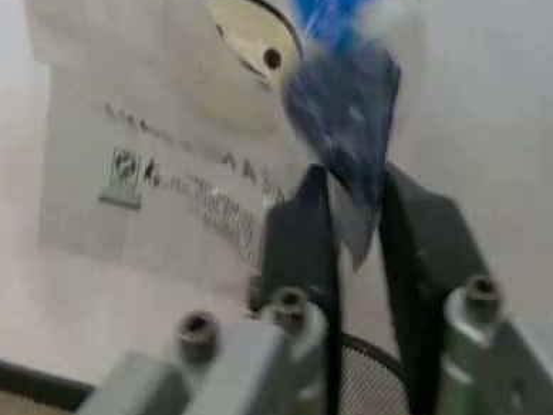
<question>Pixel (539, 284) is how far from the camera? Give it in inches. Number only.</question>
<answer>16.5</answer>
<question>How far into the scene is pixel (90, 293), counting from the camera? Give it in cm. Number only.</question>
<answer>70.2</answer>
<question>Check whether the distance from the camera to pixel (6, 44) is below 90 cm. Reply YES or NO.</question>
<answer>YES</answer>
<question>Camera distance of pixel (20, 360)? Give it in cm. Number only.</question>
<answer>84.4</answer>
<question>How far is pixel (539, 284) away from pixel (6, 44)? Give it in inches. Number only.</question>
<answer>26.9</answer>
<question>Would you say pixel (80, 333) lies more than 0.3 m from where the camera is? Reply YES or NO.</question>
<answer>YES</answer>
